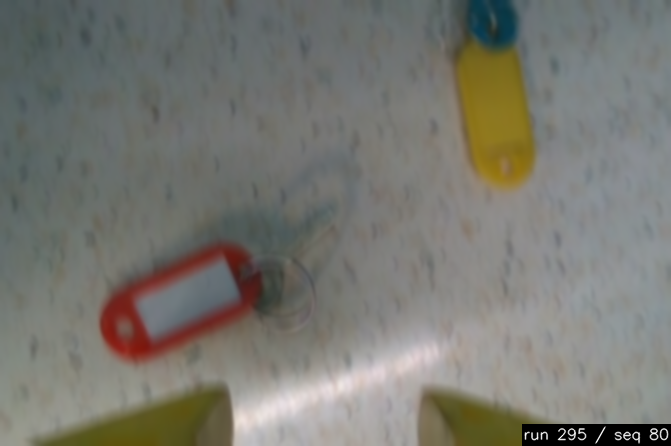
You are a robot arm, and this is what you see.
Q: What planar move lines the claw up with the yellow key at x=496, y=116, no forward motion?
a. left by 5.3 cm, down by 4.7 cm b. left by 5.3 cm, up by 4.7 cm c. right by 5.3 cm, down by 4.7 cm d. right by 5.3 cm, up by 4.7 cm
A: d.
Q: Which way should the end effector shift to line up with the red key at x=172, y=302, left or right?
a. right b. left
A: b.
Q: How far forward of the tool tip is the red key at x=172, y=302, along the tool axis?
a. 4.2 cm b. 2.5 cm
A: a.
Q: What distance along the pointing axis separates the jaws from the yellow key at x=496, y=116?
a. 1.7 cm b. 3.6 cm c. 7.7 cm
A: c.
